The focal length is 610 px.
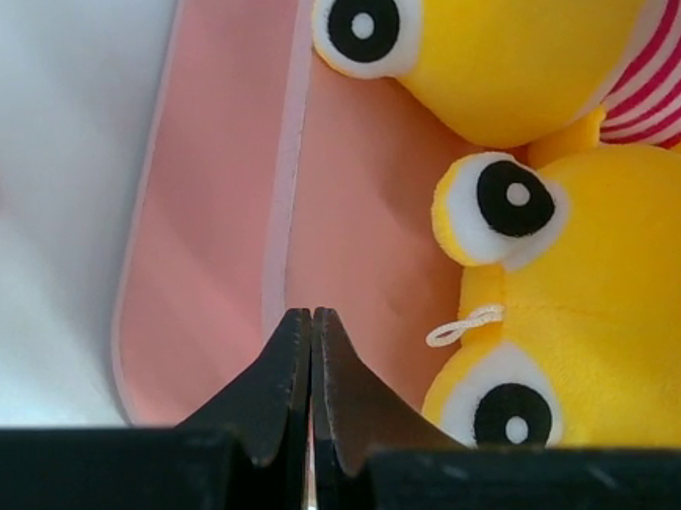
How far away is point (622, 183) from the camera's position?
0.596ft

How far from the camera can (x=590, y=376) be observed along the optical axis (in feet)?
0.570

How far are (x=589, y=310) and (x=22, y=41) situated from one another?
328 millimetres

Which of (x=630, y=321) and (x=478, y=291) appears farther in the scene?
(x=478, y=291)

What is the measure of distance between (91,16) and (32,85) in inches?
2.40

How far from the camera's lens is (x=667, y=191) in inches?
7.04

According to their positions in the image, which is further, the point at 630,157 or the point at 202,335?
the point at 202,335

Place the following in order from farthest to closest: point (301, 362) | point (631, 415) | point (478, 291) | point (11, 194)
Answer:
point (11, 194)
point (478, 291)
point (631, 415)
point (301, 362)

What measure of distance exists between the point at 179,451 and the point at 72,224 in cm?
33.6

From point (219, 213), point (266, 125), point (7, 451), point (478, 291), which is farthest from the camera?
point (266, 125)

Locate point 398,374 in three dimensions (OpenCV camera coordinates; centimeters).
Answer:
(1.9, 3.9, 20.3)

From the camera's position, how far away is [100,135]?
1.159 ft

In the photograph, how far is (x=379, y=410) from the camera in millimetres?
85

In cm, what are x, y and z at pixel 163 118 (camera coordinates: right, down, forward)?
(-10.6, -8.2, 36.0)

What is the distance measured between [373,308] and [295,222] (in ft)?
0.126

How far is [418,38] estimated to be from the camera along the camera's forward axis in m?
0.196

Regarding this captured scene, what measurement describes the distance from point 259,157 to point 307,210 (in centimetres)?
20.5

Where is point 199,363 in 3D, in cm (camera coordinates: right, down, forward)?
(-8.0, 6.1, 34.1)

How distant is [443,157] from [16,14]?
0.882ft

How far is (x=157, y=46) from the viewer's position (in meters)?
0.385

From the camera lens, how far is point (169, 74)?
0.370 metres

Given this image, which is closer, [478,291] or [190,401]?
[478,291]

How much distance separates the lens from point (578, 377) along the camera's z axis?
0.573 ft
